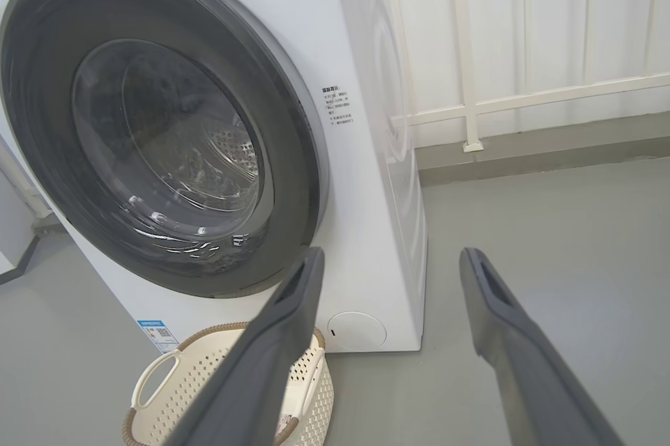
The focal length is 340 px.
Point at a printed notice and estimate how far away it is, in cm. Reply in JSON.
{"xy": [336, 97], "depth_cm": 39.7}
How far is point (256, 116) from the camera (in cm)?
39.1
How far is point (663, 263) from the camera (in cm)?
66.9
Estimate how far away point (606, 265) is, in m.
0.699
